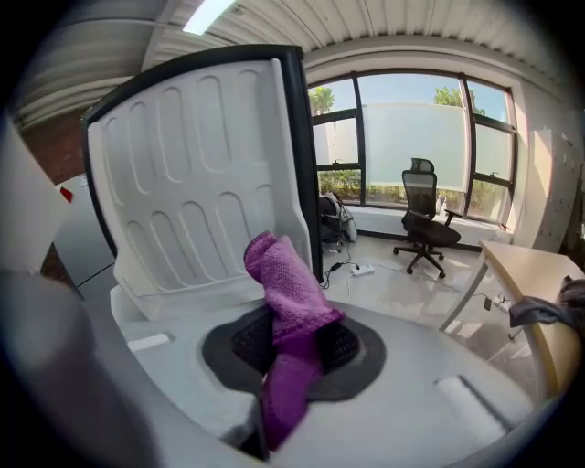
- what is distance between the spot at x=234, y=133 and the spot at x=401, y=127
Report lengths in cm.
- I get 228.5 cm.
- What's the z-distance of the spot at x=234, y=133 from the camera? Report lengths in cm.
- I'd estimate 15.5 cm.
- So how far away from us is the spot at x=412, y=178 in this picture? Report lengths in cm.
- Around 112.2 cm.
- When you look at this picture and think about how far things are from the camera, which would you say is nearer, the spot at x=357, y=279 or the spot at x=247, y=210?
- The spot at x=247, y=210, by the look of it.
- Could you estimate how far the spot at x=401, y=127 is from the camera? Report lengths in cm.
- Roughly 131.4 cm.
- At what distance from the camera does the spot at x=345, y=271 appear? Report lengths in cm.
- That's 143.0 cm.
